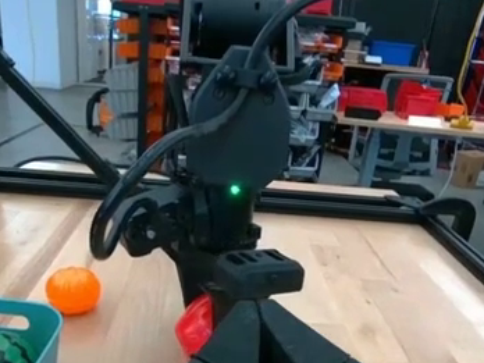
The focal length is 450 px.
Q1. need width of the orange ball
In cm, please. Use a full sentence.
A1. The real-world width of the orange ball is close to 5.1 cm.

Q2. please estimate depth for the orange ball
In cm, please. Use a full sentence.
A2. The orange ball appears at a camera distance of 43.3 cm.

